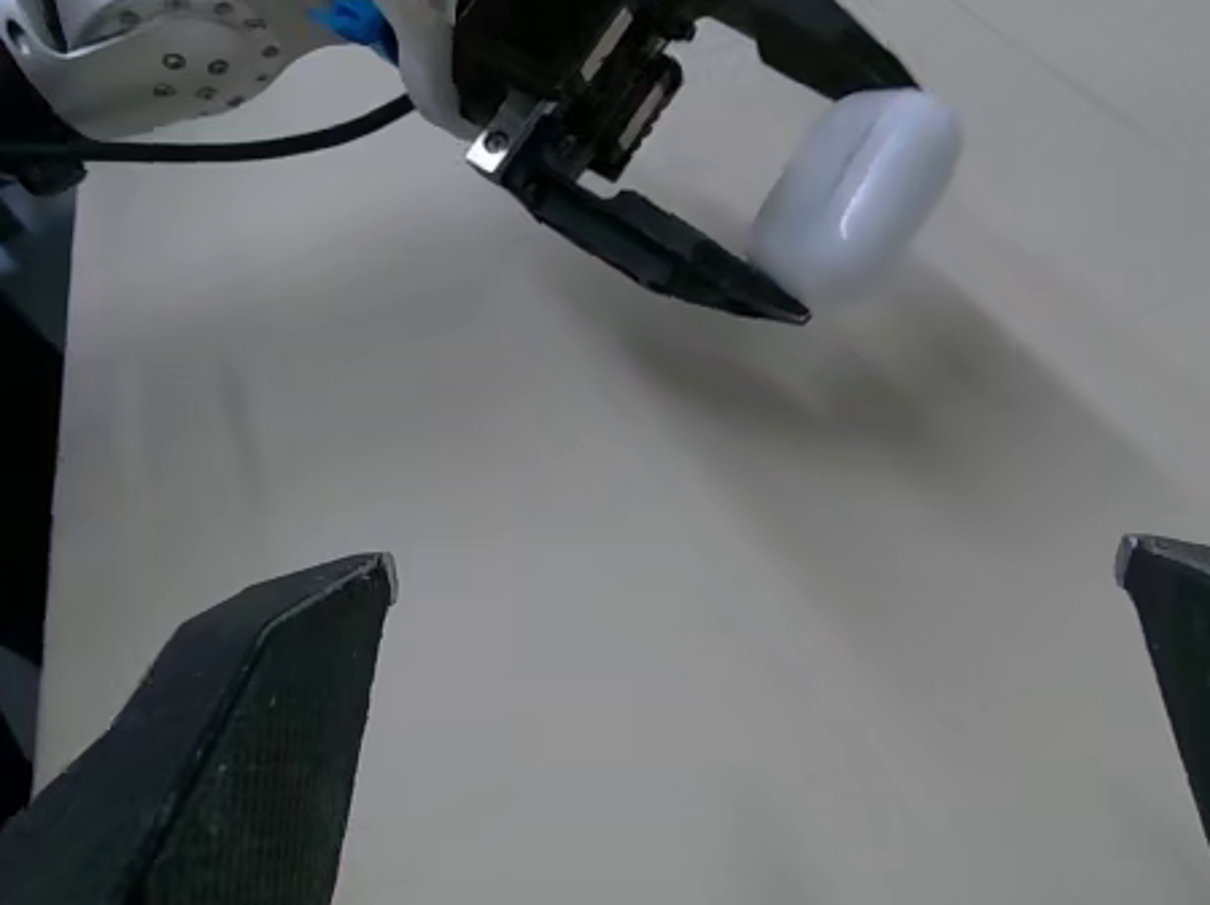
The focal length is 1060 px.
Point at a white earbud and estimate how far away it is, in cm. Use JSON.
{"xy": [861, 189], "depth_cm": 22.3}
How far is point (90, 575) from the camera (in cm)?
32.9
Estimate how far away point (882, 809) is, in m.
0.218
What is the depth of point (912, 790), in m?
0.219
